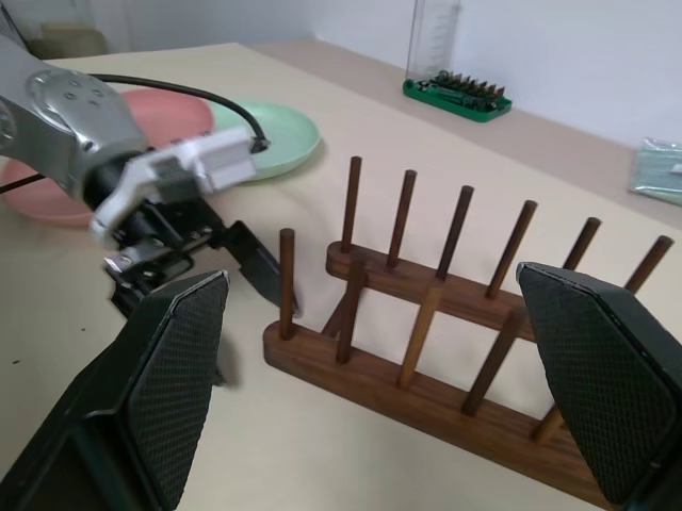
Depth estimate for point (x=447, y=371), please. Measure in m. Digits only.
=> 0.267
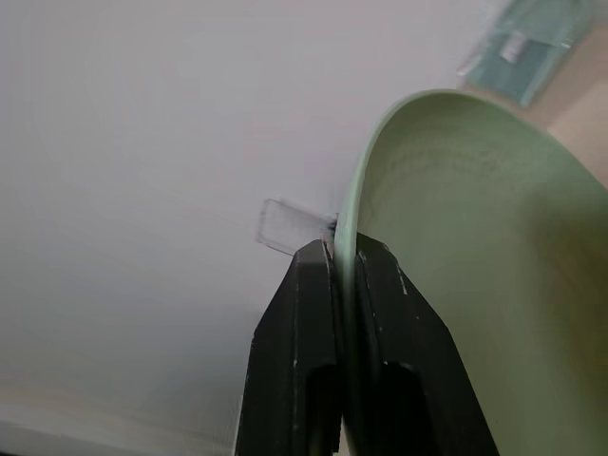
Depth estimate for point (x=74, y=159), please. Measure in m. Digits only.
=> 0.751
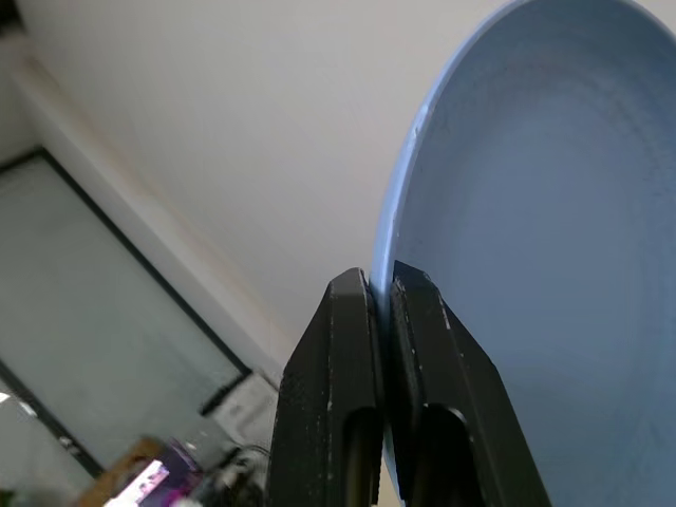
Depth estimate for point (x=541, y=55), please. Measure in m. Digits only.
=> 0.128
